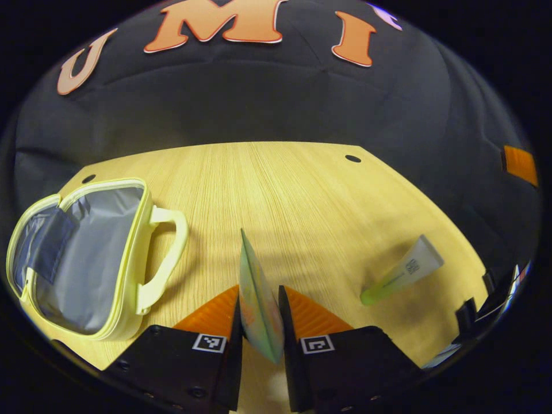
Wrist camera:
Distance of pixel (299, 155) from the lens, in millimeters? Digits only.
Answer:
552
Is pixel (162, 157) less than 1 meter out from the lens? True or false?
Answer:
true
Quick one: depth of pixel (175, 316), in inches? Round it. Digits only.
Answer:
6
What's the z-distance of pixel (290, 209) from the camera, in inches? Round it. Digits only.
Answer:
13
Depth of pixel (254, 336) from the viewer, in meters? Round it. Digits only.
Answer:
0.08
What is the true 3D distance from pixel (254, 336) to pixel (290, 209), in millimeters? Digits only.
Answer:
267
